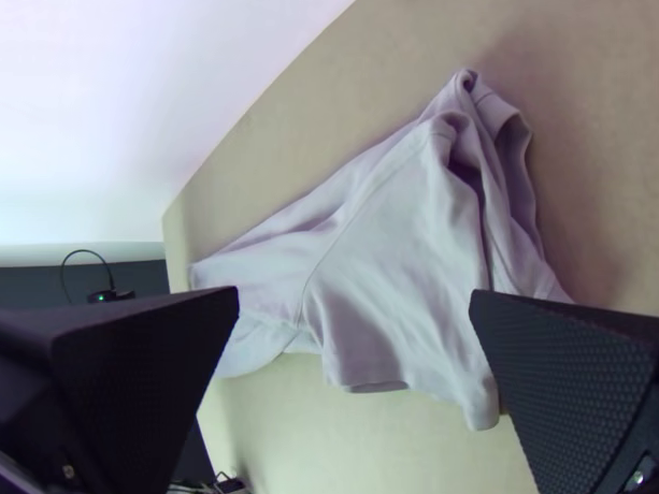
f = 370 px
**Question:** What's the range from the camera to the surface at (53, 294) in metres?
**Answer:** Its depth is about 1.491 metres.

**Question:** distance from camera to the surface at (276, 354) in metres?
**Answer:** Close to 0.420 metres.

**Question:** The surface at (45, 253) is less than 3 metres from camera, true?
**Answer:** yes

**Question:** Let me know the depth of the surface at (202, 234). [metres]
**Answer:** It's 0.628 metres away.

